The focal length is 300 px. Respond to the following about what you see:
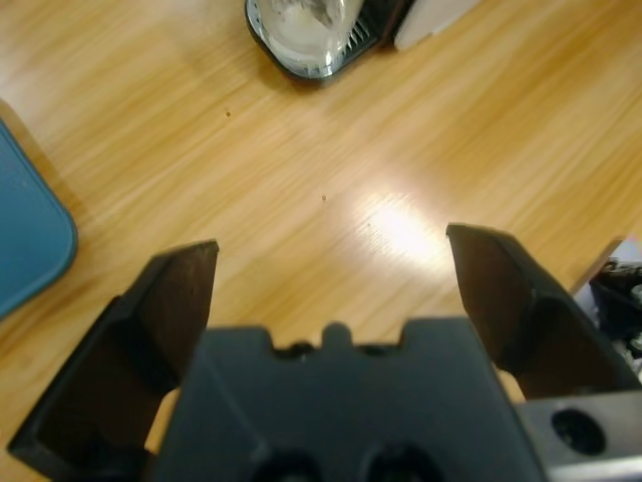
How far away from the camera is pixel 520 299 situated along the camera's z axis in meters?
0.08

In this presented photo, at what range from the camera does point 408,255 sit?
25.3 centimetres

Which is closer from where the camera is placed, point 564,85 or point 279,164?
point 279,164

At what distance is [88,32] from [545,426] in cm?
32.5

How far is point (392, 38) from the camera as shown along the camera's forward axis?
9.27 inches

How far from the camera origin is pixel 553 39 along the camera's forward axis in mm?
281

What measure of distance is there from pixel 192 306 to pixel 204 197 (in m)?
0.15

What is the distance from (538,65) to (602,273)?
0.20 m

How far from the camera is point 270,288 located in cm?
23.2

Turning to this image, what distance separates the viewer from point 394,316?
25.0cm

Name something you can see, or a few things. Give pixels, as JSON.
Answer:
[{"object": "glass", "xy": [302, 24]}]

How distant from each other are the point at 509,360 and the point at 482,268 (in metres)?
0.03

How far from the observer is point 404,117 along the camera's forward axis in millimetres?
253

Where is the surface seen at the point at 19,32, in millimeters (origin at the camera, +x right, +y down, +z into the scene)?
(-223, -165, 198)

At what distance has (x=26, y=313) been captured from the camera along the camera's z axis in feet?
0.66

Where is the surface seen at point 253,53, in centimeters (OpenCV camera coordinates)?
(-5.8, -16.0, 23.0)

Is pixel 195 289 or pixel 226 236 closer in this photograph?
pixel 195 289

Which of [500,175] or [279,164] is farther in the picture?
[500,175]
